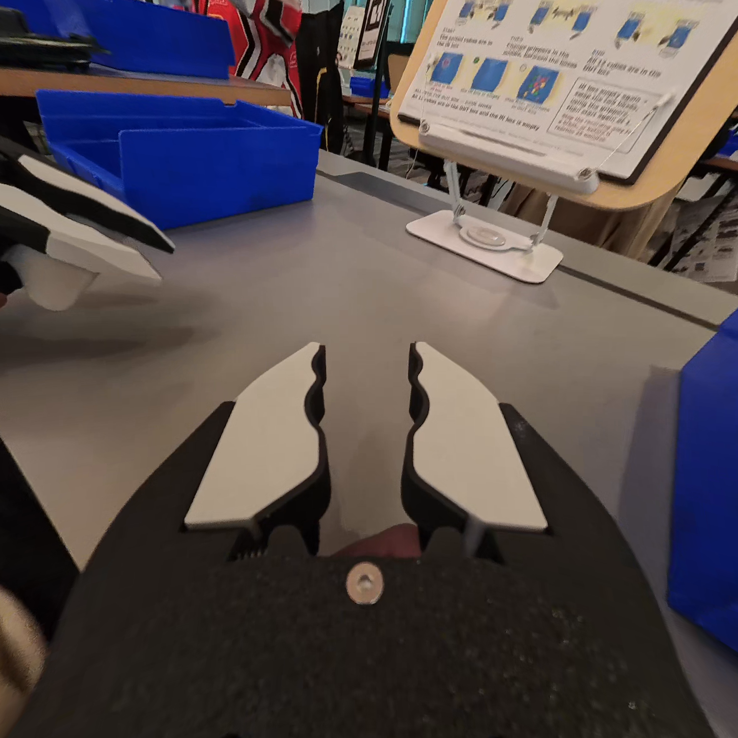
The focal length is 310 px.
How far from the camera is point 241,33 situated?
3.244 feet

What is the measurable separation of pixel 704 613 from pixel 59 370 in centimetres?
38.9

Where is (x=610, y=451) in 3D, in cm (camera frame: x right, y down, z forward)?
(18.3, 6.2, 23.5)

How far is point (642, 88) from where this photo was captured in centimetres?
29.7

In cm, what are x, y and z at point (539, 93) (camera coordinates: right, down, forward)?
(18.3, -29.6, 33.3)

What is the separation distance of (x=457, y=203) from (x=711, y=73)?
0.286 metres

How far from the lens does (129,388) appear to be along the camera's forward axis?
0.215 metres

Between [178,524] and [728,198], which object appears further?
[728,198]

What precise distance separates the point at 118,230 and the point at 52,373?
113mm

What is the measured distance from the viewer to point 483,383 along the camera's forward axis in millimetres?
269

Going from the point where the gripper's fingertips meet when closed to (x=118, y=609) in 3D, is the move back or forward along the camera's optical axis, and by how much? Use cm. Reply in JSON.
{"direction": "back", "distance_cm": 9.4}

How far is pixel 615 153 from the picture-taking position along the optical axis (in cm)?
30.8

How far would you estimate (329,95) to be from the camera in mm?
1321

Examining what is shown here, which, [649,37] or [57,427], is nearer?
[57,427]

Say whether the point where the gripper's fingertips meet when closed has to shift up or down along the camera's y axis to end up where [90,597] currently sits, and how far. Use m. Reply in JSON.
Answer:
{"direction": "down", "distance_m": 0.047}

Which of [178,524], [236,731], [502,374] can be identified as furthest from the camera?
[502,374]

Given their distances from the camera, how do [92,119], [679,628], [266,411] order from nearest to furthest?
[266,411] → [679,628] → [92,119]

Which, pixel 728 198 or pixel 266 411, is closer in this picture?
pixel 266 411

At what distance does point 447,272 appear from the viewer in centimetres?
41.2

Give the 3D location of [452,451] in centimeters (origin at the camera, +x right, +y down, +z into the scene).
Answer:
(2.1, 2.1, 7.7)

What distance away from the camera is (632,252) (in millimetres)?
1376

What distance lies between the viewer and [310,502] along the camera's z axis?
71mm

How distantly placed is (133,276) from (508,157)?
373 mm

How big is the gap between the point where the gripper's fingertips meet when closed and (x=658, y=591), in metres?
0.208

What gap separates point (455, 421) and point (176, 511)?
6.9cm

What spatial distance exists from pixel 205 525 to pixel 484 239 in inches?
20.87

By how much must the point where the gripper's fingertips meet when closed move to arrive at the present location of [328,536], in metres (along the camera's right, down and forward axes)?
(-0.021, 0.100, 0.022)
